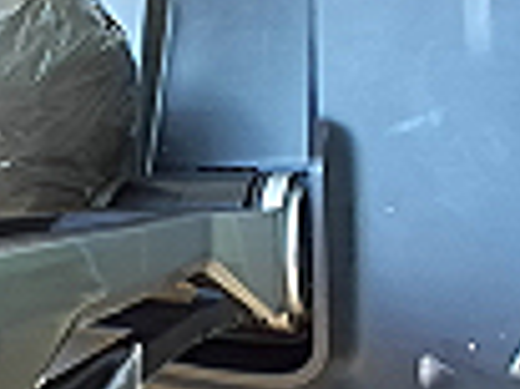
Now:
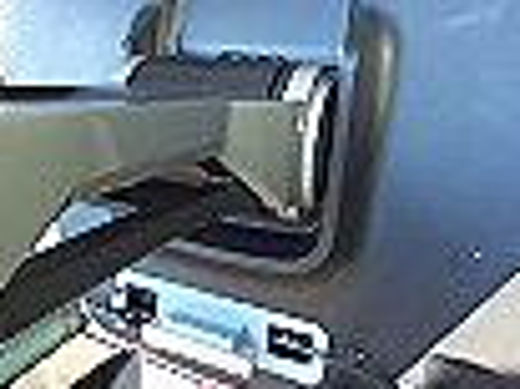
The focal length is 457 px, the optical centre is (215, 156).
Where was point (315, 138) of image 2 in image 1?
[296, 243]
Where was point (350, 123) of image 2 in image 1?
[327, 225]
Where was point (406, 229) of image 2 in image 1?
[396, 327]
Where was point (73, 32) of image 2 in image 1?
hidden
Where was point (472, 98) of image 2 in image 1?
[432, 193]
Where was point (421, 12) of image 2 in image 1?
[373, 120]
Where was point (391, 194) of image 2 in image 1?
[375, 292]
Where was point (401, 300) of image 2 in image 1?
out of view
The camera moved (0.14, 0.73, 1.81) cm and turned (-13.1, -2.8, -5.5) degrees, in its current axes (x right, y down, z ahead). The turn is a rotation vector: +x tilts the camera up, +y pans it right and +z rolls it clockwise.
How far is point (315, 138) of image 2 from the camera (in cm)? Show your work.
Same point in image 1: (296, 243)
Lens distortion: small
With the camera's turn undone = (296, 243) rotated by (13.1, 2.8, 5.5) degrees = (314, 146)
Disparity in y = 146 - 138 = 8 px, too small to triangulate
Estimated depth: about 32.2 cm
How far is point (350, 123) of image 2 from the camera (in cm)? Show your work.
Same point in image 1: (327, 225)
Lens distortion: small
With the camera's turn undone = (327, 225) rotated by (13.1, 2.8, 5.5) degrees = (348, 132)
Disparity in y = 132 - 123 = 9 px, too small to triangulate
Estimated depth: about 36.3 cm
